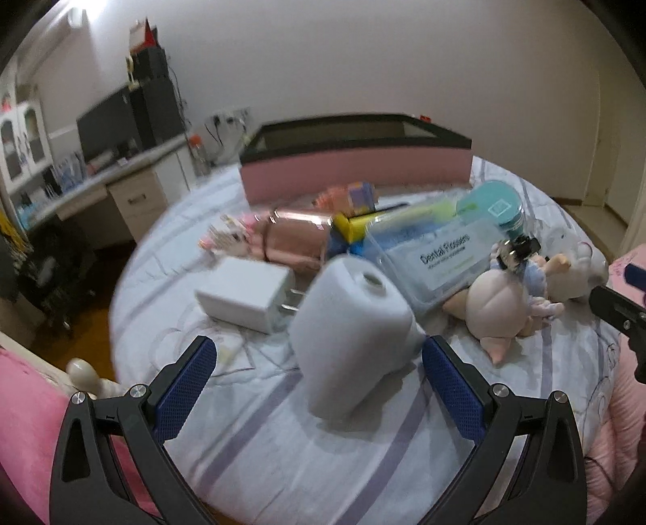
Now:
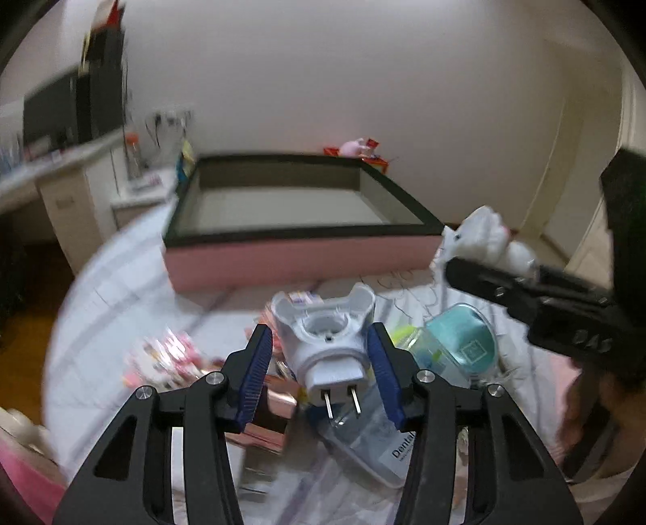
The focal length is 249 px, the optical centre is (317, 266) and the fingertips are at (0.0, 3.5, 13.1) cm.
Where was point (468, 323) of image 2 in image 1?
[496, 192]
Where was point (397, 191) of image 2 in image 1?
[434, 128]
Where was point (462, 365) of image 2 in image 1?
[491, 217]
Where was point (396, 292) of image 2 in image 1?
[437, 192]
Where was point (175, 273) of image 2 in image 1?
[249, 187]
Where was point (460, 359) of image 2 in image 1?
[488, 214]
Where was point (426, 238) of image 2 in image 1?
[461, 150]
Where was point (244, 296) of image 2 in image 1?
[307, 199]
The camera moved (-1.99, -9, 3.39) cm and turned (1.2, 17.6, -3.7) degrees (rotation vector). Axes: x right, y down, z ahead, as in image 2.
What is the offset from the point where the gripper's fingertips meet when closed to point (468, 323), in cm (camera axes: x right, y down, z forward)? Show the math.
Same point in image 1: (496, 192)
Lens distortion: too large to triangulate
Depth ≈ 15.9 cm
Right of the camera ≈ 11.4 cm
Down from the camera ≈ 4.3 cm
Offset = (right, down, depth) − fingertips = (11.4, 4.3, 15.9) − (0.0, 3.5, 13.1) = (11.4, 0.8, 2.8) cm
Would the fingertips close on that exact spot? no
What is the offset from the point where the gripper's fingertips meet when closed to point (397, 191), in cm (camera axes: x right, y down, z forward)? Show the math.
Same point in image 1: (434, 128)
Lens distortion: too large to triangulate
Depth ≈ 30.7 cm
Right of the camera ≈ 10.7 cm
Down from the camera ≈ -9.9 cm
Offset = (right, down, depth) − fingertips = (10.7, -9.9, 30.7) − (0.0, 3.5, 13.1) = (10.7, -13.4, 17.6) cm
Would the fingertips close on that exact spot? no
